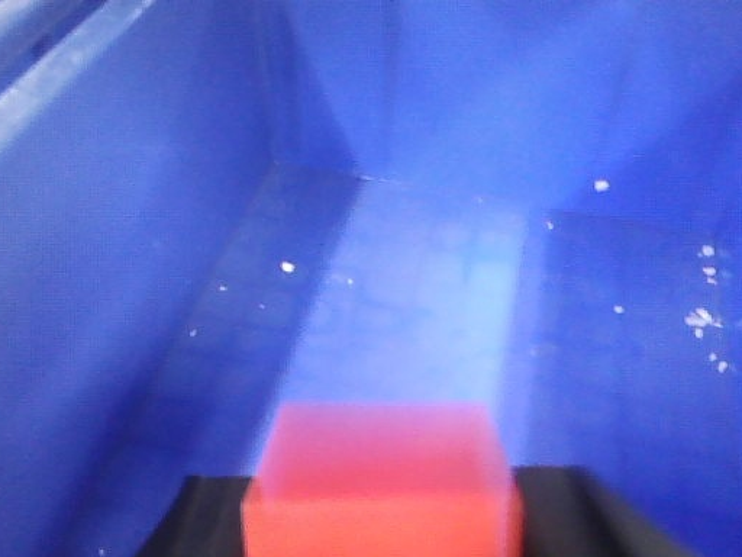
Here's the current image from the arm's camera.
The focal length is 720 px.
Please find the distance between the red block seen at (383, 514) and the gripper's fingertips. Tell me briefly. Roughly 31 mm.
